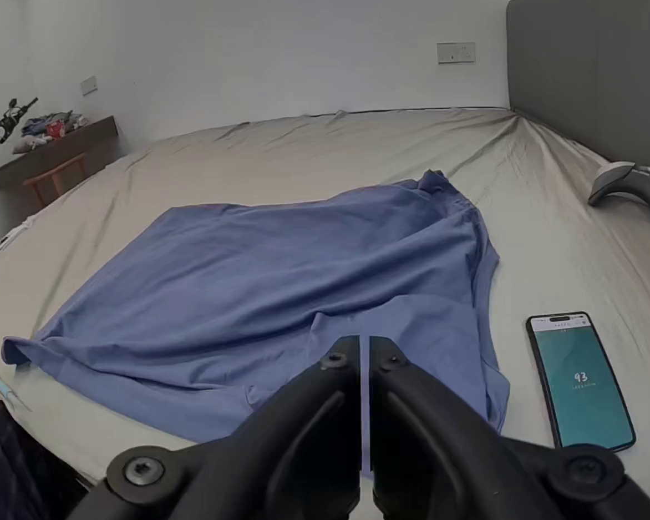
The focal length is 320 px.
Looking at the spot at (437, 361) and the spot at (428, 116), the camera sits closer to the spot at (437, 361).
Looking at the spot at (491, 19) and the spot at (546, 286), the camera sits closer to the spot at (546, 286).
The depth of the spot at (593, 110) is 52 centimetres.
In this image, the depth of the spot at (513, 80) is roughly 100 centimetres.
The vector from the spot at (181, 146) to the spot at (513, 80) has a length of 150 centimetres.
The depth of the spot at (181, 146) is 128 centimetres.
